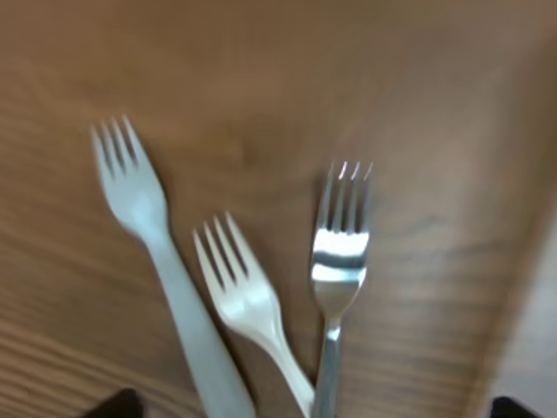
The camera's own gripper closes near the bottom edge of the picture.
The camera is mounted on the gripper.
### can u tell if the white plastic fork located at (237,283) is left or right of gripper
left

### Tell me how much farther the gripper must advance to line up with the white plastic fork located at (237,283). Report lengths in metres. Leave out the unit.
0.135

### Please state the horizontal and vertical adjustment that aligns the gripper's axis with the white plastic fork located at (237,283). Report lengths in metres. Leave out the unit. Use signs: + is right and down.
(-0.039, 0.052)

